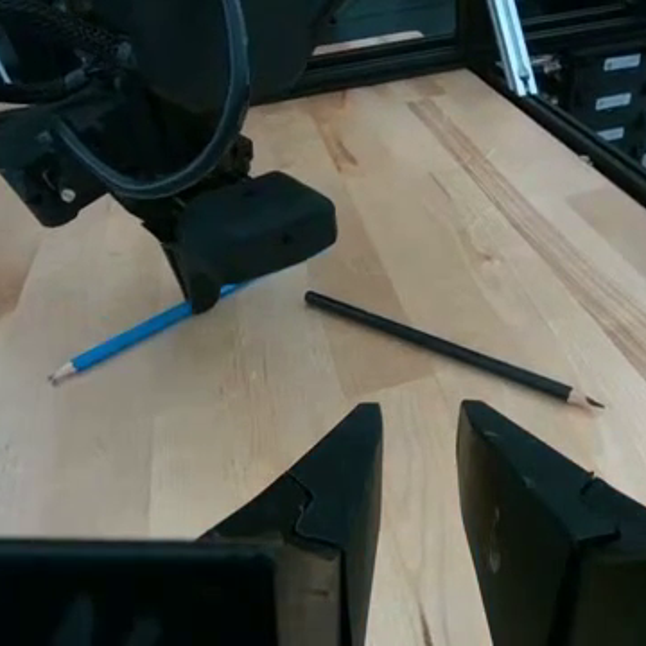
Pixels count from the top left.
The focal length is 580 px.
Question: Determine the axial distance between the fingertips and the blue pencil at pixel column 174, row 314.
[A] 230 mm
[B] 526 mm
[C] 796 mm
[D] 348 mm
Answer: A

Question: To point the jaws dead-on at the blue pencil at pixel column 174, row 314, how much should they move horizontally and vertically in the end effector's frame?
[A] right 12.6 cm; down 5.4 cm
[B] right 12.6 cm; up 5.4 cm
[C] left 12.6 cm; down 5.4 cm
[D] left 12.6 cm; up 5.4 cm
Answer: C

